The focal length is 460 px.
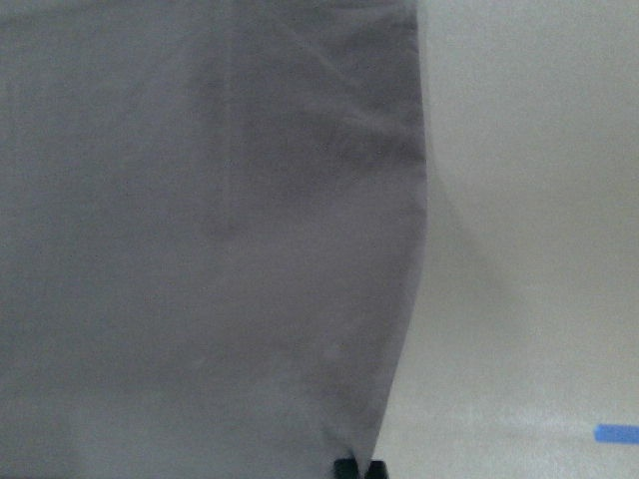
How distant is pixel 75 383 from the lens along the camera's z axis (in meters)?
0.286

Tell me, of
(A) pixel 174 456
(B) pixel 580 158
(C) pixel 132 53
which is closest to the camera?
(B) pixel 580 158

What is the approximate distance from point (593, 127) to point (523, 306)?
4.01 inches

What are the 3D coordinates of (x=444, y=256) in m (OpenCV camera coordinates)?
(0.070, 0.011, 0.262)

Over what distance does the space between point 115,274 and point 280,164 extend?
127 mm

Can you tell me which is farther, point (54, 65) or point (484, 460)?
point (54, 65)

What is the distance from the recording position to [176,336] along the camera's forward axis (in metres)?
0.281

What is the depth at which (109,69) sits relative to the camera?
0.988 ft

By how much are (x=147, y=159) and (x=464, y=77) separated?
0.650 ft

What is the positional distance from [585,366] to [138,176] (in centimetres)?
28.6

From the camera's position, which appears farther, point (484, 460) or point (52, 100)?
point (52, 100)

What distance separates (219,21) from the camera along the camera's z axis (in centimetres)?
28.2

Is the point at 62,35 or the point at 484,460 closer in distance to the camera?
the point at 484,460

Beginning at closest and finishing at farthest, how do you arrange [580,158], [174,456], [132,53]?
[580,158] → [174,456] → [132,53]

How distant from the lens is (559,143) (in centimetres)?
24.5

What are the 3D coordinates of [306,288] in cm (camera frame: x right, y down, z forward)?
(-0.9, 3.0, 27.0)

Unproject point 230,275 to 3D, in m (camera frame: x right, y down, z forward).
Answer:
(-0.055, 0.023, 0.278)

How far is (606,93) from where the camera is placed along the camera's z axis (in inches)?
9.40

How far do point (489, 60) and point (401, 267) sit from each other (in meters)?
0.123

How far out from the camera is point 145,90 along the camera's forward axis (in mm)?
297

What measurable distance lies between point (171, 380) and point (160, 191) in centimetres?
11.7

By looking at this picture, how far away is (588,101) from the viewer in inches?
9.48

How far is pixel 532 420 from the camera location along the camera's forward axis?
0.846 ft
